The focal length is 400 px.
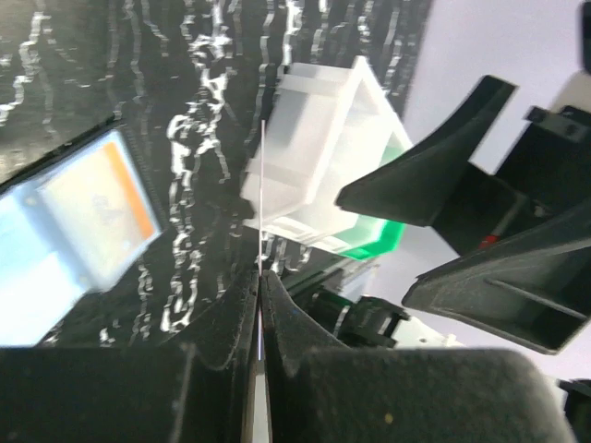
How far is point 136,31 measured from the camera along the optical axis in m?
0.25

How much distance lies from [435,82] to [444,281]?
2.199 feet

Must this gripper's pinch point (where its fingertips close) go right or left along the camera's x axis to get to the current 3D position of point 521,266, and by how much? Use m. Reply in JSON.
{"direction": "right", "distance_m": 0.111}

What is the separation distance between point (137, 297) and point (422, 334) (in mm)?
392

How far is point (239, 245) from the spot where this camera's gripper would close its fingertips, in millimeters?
289

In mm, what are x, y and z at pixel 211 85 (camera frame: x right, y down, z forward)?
(-69, -112, 324)

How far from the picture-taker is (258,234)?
458 mm

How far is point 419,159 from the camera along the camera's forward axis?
0.801 ft

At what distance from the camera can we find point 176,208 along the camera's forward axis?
13.20 inches

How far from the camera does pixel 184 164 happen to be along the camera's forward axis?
0.33m

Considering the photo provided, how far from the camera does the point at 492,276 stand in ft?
0.59

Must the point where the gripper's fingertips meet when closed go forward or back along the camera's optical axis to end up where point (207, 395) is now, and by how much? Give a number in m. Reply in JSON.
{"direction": "back", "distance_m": 0.103}

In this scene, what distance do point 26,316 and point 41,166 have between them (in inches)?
3.76

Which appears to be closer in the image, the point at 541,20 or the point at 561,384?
the point at 561,384

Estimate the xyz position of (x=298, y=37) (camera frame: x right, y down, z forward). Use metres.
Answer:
(0.003, -0.185, 0.403)

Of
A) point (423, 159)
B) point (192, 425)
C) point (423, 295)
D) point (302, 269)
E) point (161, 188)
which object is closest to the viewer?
point (192, 425)

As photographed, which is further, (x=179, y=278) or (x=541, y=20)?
(x=541, y=20)

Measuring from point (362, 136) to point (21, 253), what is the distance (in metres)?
0.36

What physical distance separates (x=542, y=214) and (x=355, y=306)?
0.40 meters

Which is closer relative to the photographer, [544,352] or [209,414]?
[209,414]

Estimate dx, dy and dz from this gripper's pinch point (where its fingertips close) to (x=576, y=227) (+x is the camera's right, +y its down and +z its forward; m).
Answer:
(0.129, -0.017, 0.022)

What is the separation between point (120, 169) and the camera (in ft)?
0.87

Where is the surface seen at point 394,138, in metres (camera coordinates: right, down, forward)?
(0.124, -0.104, 0.513)

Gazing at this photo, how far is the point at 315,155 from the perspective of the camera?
1.199 ft

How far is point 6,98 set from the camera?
0.20 meters

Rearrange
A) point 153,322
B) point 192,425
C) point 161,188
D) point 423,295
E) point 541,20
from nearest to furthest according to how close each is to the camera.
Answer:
point 192,425, point 423,295, point 161,188, point 153,322, point 541,20

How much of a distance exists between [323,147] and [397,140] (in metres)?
0.19
